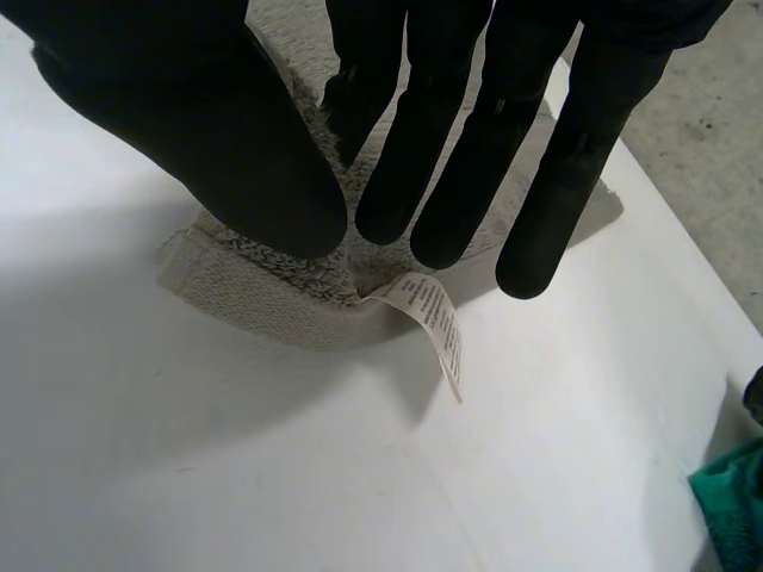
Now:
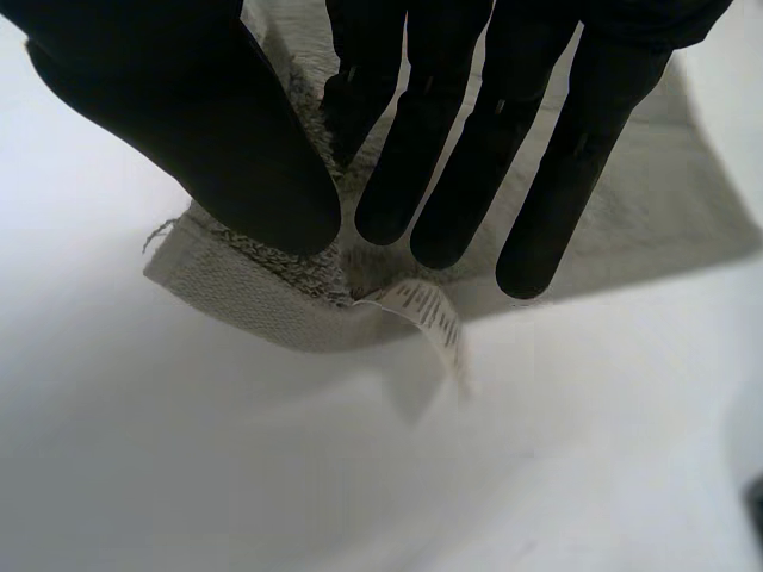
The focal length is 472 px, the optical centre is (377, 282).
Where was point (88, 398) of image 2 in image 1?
out of view
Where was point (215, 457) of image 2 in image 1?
out of view
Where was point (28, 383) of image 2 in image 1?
out of view
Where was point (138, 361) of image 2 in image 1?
out of view
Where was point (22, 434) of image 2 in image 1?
out of view
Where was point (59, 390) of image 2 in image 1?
out of view
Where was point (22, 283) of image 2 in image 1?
out of view
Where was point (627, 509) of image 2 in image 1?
out of view
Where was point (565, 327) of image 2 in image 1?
[460, 441]
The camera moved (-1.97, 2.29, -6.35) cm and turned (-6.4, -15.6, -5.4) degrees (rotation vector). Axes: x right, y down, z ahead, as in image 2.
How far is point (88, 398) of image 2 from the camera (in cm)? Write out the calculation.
In image 1: out of view, so can't triangulate
Depth ≈ 15.6 cm
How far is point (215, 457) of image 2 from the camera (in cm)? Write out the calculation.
In image 1: out of view, so can't triangulate
Depth ≈ 16.2 cm
